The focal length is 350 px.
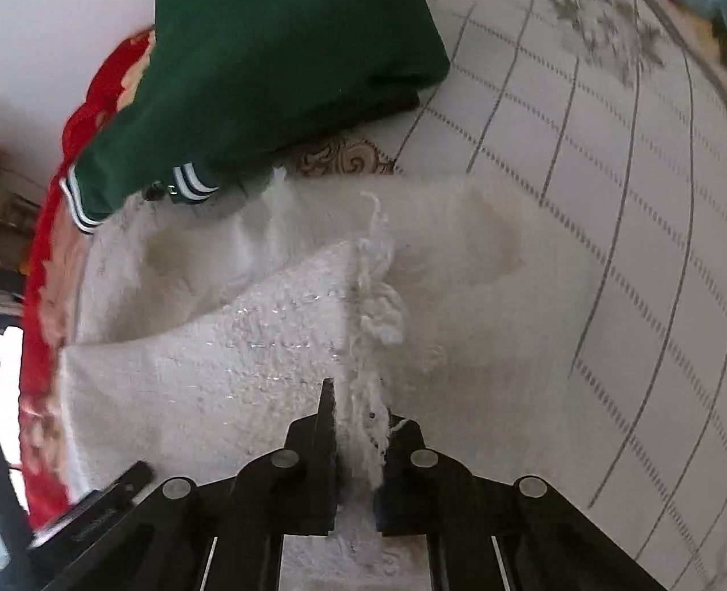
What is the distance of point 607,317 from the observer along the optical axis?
177 mm

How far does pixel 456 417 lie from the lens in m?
0.174

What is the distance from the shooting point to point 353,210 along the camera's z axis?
0.232 m

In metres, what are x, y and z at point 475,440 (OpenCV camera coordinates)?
(0.060, 0.077, 0.169)

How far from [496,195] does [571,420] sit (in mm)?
151

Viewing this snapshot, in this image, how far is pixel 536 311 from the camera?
185 millimetres

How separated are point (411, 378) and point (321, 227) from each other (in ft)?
0.385

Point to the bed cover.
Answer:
[642, 253]

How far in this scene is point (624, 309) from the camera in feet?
0.572

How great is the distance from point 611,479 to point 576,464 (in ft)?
0.103

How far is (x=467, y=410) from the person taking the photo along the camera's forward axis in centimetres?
17.5

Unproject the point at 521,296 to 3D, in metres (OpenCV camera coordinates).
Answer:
(0.092, 0.000, 0.188)

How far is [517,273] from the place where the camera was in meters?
0.193

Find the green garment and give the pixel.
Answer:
[287,42]

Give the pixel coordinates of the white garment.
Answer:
(253, 368)

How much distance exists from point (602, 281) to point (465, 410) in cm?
11.8

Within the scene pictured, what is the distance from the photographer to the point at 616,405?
0.162m
